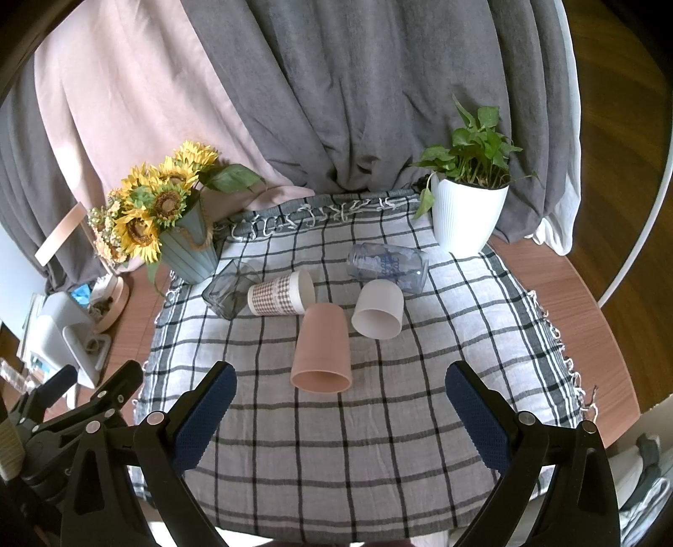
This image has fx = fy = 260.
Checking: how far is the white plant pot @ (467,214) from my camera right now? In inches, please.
14.5 inches
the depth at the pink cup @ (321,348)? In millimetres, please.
293 millimetres
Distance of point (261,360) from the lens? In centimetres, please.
36.3 centimetres
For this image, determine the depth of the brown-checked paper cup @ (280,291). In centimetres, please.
36.9 centimetres
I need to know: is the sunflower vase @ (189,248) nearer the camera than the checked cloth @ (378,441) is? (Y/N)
N
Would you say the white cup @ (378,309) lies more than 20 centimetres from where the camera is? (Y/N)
Y
